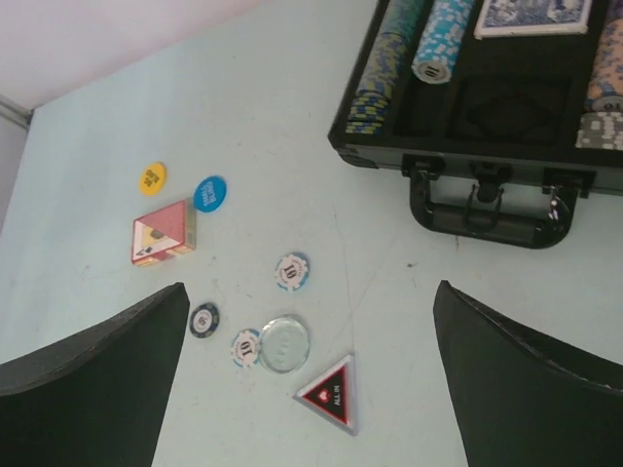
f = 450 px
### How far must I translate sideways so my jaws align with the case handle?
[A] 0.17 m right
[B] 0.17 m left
[A]

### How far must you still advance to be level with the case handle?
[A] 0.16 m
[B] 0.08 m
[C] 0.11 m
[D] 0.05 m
[A]

